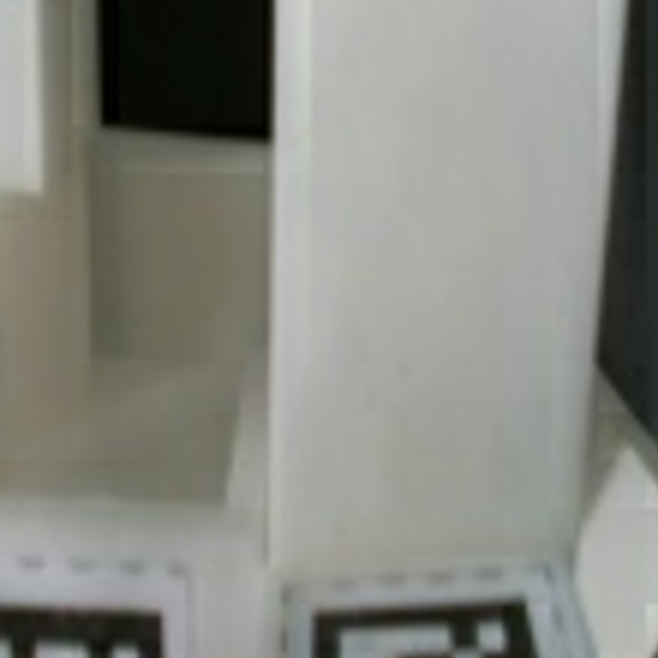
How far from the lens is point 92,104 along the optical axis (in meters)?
0.189

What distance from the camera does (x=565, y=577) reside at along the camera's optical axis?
9.9 centimetres

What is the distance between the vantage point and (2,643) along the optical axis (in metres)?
0.103

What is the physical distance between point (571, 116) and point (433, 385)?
0.020 m

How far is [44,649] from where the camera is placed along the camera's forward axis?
10.3 cm

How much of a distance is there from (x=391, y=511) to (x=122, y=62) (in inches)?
4.26

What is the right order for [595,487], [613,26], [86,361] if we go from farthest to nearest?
1. [86,361]
2. [595,487]
3. [613,26]

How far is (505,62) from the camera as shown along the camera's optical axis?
0.092 metres

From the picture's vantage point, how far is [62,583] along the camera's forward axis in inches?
4.01

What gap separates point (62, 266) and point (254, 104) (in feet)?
0.133

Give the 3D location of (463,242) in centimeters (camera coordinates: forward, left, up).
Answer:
(9.5, -1.4, 0.5)

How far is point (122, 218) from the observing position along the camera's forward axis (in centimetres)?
18.9

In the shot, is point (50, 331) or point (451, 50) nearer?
point (451, 50)

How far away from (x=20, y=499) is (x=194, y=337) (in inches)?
3.36

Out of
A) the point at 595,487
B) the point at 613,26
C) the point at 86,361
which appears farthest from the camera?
the point at 86,361

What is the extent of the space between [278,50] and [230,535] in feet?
0.097

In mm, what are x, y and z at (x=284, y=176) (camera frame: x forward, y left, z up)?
(94, 4, 8)

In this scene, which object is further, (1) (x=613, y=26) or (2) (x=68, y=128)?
(2) (x=68, y=128)

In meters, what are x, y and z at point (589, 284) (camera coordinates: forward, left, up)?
(0.096, -0.027, 0.003)

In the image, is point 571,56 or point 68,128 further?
point 68,128

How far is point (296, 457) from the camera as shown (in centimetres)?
9.9

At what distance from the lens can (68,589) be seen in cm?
10.2
